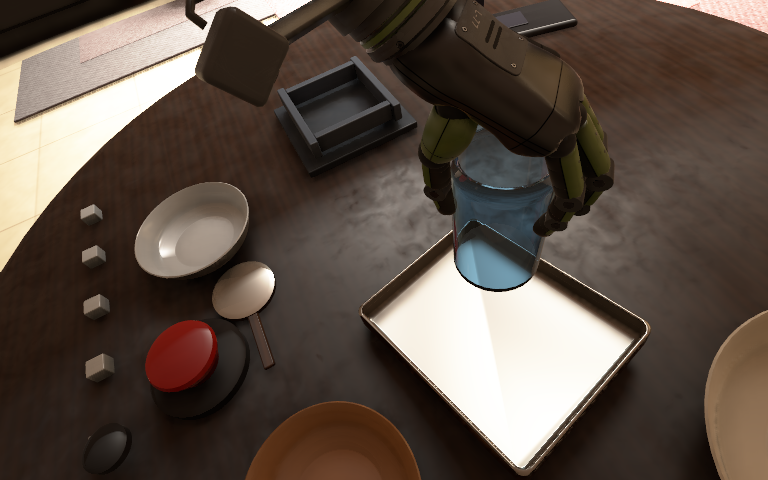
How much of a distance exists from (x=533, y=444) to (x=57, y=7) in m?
0.413

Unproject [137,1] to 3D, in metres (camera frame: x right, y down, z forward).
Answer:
(-0.106, -0.102, 0.178)

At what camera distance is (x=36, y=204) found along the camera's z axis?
1926 millimetres

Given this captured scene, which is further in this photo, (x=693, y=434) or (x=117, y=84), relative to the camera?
(x=117, y=84)

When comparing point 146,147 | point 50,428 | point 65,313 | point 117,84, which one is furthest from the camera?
point 117,84

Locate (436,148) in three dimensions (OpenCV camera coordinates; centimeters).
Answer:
(3.1, -5.3, 24.2)

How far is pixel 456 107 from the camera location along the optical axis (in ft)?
0.714

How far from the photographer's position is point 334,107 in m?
0.678

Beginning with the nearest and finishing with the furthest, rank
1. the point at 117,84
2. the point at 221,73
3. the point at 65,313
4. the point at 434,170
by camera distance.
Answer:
the point at 221,73 < the point at 434,170 < the point at 65,313 < the point at 117,84

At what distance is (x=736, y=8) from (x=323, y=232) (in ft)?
7.622

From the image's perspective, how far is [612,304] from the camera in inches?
15.36

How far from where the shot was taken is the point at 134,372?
1.568ft

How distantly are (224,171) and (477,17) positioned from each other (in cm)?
53.4

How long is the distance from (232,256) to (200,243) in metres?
0.071

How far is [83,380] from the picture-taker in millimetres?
483

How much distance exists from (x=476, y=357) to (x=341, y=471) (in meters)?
0.164

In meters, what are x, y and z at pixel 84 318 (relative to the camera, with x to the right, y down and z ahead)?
(-0.385, 0.101, 0.535)

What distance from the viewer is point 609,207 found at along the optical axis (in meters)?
0.497

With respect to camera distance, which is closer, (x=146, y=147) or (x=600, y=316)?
(x=600, y=316)

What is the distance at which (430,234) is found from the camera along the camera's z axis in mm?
518

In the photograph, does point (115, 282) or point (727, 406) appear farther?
point (115, 282)

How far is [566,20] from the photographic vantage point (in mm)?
711

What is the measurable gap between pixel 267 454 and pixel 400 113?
18.34 inches
